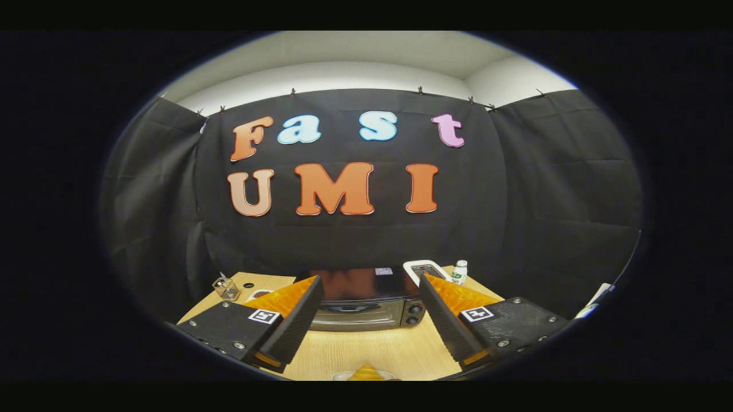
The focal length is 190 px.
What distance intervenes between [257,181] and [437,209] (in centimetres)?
98.3

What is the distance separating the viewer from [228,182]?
842mm

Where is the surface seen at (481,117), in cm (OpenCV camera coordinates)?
(73.4, -73.4, 92.3)

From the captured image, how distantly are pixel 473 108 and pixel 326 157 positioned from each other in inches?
40.47

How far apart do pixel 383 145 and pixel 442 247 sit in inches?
28.08

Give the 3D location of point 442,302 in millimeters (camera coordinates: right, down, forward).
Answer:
(45, 65, 100)

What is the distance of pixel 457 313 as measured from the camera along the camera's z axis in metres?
0.082

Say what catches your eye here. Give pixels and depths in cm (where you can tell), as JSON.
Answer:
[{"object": "wooden table", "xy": [373, 349], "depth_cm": 39.4}, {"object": "small clear container", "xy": [226, 288]}, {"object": "small white bottle", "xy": [459, 272], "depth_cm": 64.7}]

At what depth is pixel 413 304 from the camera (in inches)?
16.61

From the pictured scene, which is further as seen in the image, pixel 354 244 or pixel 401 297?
pixel 354 244

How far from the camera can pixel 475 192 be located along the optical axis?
0.952 meters

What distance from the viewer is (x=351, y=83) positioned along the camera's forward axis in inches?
36.86

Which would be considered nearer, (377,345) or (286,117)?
(377,345)

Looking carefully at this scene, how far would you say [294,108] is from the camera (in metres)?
0.815

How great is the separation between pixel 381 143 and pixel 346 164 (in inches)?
8.44

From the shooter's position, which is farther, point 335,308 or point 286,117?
point 286,117

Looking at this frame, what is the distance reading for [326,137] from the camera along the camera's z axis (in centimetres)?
85.6

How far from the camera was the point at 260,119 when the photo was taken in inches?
31.69
